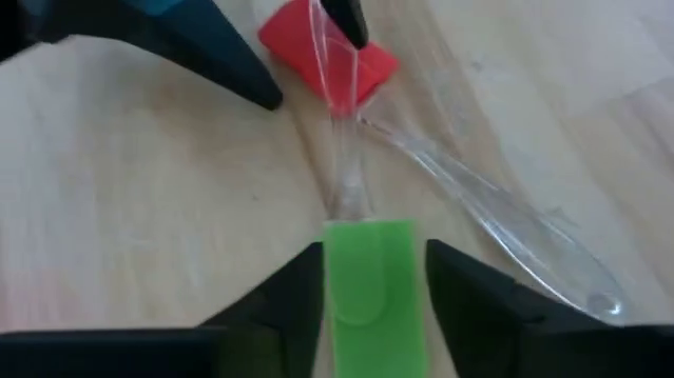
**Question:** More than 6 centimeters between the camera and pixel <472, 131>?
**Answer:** Yes

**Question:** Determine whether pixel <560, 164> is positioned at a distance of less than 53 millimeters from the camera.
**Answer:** No

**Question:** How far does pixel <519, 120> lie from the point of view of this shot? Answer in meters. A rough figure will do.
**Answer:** 0.12 meters

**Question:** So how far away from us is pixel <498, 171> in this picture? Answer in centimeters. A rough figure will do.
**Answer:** 12 centimeters

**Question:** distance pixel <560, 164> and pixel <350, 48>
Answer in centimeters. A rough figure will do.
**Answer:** 9 centimeters

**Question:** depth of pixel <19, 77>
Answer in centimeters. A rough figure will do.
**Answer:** 18 centimeters

